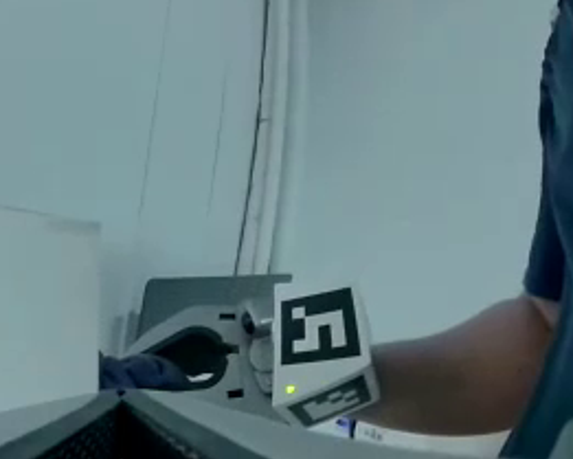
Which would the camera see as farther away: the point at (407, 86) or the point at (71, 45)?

point at (407, 86)

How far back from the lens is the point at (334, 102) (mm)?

1407

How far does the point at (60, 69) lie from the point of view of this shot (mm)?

524

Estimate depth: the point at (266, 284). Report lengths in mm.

1200

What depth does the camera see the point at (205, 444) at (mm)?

68

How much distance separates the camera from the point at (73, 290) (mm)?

156

